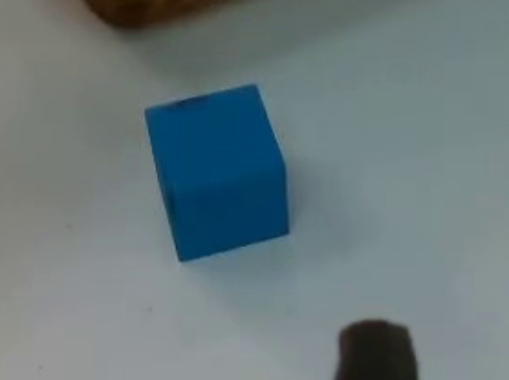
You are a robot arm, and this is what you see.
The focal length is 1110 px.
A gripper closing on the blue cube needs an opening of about 0.050 m.
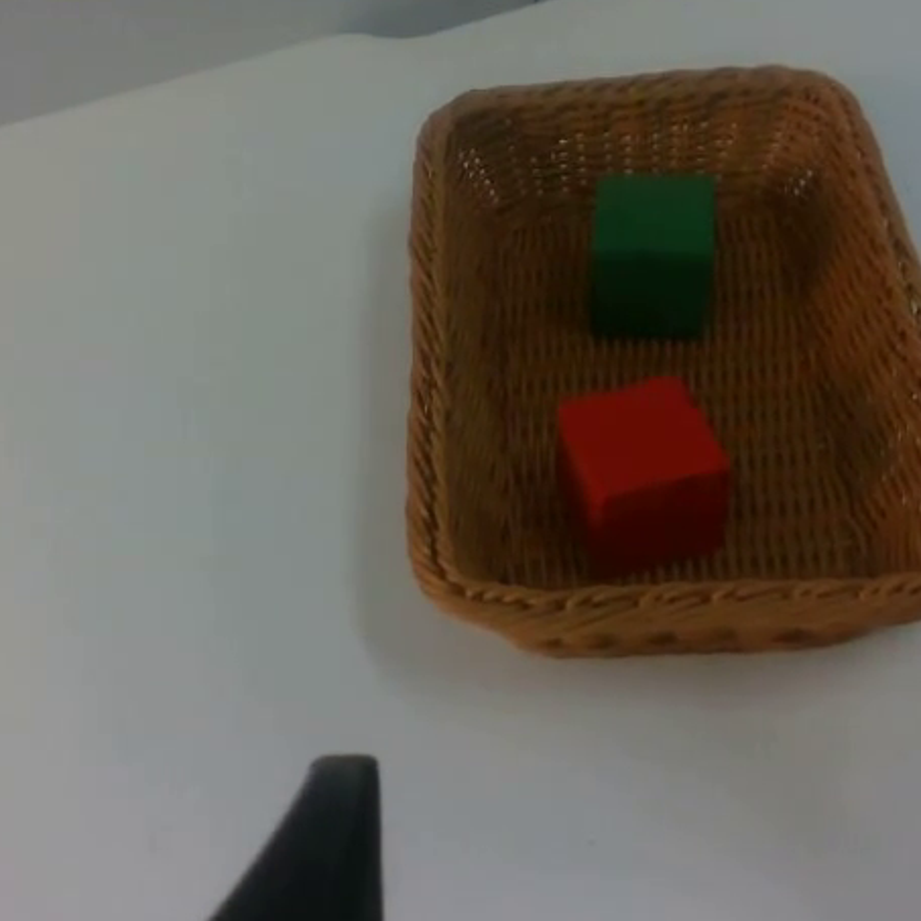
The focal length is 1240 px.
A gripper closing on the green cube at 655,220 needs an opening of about 0.048 m.
